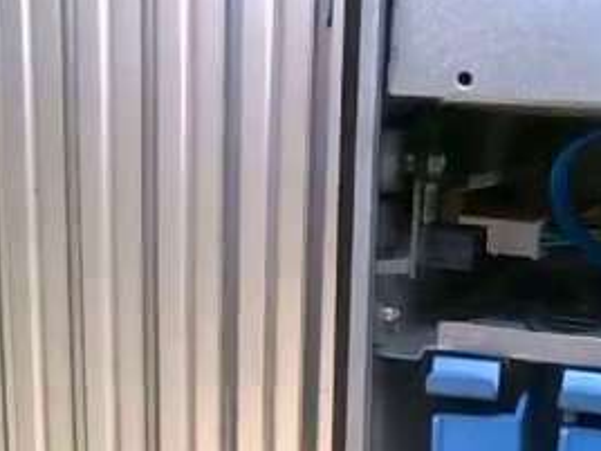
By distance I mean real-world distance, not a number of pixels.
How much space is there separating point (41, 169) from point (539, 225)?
0.259 metres

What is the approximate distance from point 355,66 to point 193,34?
0.217 meters

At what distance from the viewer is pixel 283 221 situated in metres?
0.388

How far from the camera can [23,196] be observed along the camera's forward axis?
0.434m

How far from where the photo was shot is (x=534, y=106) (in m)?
0.186

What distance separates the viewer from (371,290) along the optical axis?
200 millimetres

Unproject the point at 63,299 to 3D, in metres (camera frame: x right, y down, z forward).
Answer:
(-0.108, 0.035, 0.431)

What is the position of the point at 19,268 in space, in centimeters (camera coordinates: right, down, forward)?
(-12.9, 2.1, 43.9)

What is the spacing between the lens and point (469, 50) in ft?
0.611

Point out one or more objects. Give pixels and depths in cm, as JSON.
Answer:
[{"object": "disk", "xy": [534, 449], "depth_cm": 20.7}]

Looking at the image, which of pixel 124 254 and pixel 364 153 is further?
pixel 124 254

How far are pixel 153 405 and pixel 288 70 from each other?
166mm

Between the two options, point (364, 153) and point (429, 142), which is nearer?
point (364, 153)

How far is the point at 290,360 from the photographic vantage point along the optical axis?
1.284 ft

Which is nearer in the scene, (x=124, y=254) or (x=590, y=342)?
(x=590, y=342)

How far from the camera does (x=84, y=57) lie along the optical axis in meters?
0.416

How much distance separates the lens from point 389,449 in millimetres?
231

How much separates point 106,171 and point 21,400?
0.122 metres
